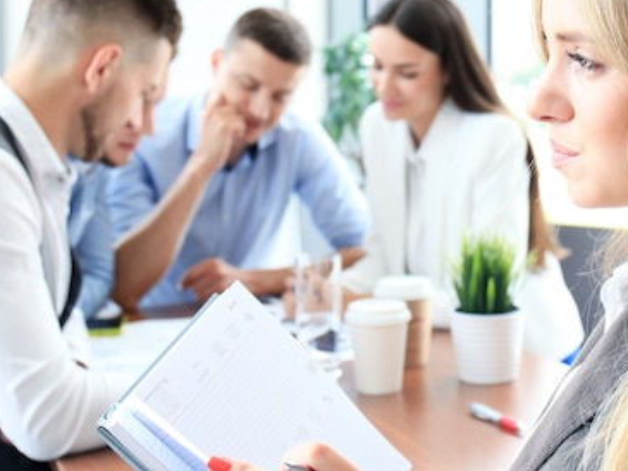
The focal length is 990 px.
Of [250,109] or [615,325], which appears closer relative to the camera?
[615,325]

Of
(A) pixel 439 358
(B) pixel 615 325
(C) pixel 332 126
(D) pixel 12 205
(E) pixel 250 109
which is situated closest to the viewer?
(B) pixel 615 325

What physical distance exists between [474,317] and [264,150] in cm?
160

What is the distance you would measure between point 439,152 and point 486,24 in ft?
4.67

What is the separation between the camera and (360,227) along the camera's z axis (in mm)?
3223

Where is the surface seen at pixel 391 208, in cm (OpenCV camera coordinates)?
(22, -8, 282)

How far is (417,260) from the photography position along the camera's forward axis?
2.74 m

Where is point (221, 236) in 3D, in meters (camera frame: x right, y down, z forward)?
(-0.29, 0.00, 3.16)

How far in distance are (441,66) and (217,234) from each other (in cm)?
88

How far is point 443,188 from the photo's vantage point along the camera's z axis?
273 cm

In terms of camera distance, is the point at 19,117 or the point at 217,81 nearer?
the point at 19,117

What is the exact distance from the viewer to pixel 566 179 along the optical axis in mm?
1002

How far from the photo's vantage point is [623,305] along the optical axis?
93cm

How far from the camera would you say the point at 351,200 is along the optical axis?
3.24 m

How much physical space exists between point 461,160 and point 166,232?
83 cm

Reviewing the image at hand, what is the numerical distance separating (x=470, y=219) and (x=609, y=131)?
1.74 meters

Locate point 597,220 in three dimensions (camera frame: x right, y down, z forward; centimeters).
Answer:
(97, -5, 336)

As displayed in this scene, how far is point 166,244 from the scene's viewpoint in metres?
2.72

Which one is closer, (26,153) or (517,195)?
(26,153)

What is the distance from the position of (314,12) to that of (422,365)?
2851 mm

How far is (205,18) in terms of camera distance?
4170mm

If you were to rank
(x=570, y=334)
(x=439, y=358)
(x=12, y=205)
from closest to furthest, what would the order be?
(x=12, y=205), (x=439, y=358), (x=570, y=334)

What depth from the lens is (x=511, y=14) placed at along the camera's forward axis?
12.9 feet
